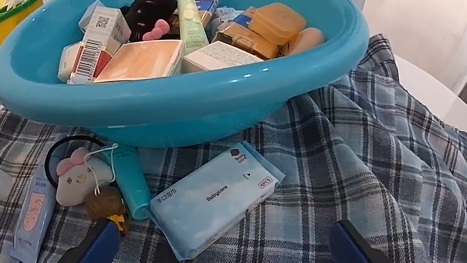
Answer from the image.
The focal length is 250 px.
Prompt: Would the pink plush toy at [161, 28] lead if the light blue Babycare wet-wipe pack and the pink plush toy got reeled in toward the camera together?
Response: no

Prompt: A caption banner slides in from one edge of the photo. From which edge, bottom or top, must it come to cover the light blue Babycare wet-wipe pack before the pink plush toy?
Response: bottom

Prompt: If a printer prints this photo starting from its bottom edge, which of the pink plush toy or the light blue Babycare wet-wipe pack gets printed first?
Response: the light blue Babycare wet-wipe pack

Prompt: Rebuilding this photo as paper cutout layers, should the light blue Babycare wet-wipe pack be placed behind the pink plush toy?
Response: no

